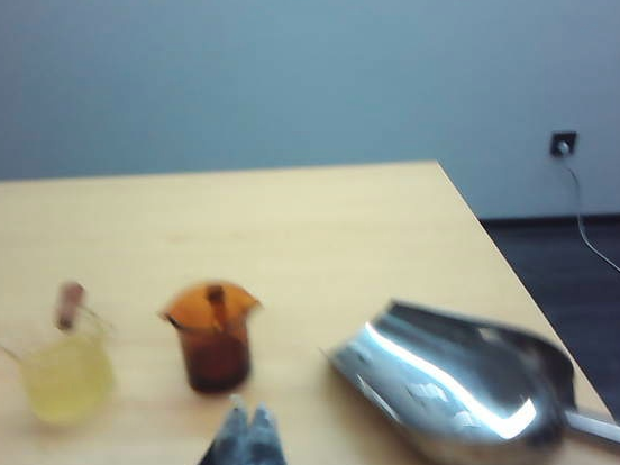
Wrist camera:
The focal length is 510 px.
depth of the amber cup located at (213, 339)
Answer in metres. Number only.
0.35
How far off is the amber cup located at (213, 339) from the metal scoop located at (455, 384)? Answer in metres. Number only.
0.17
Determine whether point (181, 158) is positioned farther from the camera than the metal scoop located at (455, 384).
yep
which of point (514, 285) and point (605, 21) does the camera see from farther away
point (605, 21)
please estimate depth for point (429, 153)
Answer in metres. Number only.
1.98
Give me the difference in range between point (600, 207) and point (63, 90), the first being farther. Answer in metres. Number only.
0.32
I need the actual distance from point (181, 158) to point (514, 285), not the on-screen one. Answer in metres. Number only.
1.65
